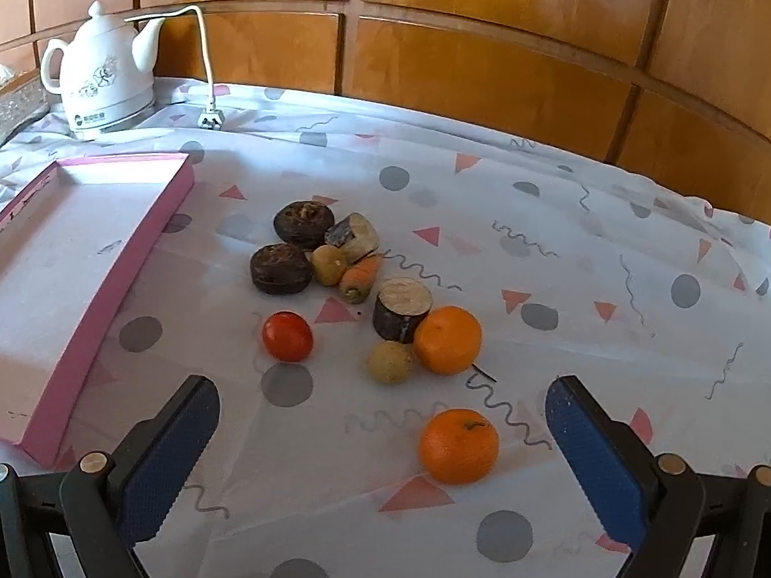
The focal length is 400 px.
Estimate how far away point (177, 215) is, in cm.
32.3
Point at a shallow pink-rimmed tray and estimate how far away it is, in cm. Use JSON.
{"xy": [157, 222], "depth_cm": 28.9}
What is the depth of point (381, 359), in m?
0.224
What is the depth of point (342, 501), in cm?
17.0
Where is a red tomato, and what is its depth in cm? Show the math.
Position in the image: (287, 335)
Opposite edges: (260, 337), (314, 337)
Size in the image = 314 − 260 = 54 px
Physical size ≈ 3.2 cm
Depth = focal length × physical size ÷ size in the image = 400 × 3.2 ÷ 54 = 23.7 cm
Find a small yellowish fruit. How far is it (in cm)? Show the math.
Position in the image: (391, 361)
Opposite edges: (369, 358), (411, 369)
Size in the image = √((411 − 369)² + (369 − 358)²) = 43 px
Physical size ≈ 2.5 cm
Depth = focal length × physical size ÷ size in the image = 400 × 2.5 ÷ 43 = 23.3 cm
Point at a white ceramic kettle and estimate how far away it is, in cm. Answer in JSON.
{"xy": [102, 74], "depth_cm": 40.6}
